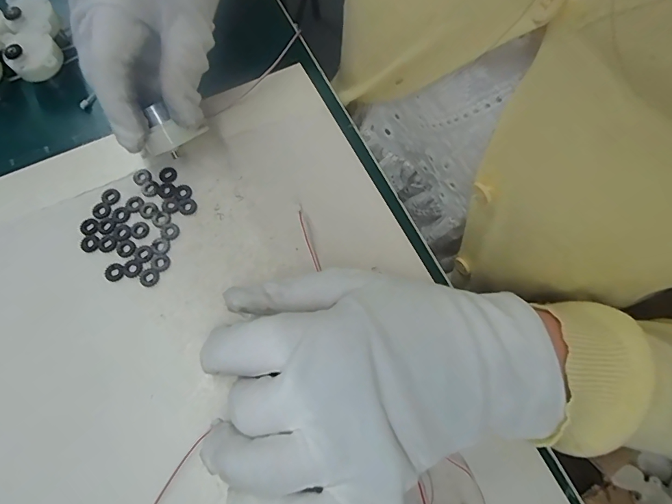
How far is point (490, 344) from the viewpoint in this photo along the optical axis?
0.581ft

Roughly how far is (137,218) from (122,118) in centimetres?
5.8

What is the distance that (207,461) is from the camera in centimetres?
18.0

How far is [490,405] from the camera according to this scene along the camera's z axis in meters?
0.171

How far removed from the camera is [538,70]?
0.552 ft

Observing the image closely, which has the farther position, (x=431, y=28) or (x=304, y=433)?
(x=431, y=28)

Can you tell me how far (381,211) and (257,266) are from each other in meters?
0.081

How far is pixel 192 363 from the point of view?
0.685 ft

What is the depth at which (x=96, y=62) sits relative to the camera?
7.92 inches

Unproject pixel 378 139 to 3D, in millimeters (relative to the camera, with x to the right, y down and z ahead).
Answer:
(27, -73, 267)

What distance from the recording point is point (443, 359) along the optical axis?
0.168m

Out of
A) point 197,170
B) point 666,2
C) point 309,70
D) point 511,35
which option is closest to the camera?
point 666,2

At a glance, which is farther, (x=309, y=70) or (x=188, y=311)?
(x=309, y=70)

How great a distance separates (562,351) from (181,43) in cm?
24.0

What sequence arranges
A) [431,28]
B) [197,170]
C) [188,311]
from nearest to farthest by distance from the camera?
[431,28], [188,311], [197,170]

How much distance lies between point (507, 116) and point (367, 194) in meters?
0.091

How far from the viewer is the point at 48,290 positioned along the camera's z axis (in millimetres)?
222

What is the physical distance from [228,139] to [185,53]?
5.6 centimetres

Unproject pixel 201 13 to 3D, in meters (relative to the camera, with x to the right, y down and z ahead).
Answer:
(-0.075, -0.132, 0.220)

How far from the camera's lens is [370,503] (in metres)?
0.152

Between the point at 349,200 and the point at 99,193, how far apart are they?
0.154 m

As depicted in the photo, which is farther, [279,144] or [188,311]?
[279,144]

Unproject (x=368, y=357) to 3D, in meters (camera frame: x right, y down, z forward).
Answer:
(0.013, 0.041, 0.159)
